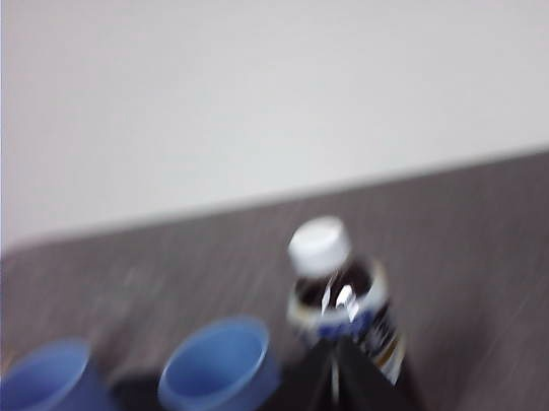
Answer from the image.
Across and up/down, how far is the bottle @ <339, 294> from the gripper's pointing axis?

0.3 cm right / 4.5 cm down.

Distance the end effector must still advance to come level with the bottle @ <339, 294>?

11.8 cm.

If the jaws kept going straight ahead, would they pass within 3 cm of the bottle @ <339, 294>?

No.

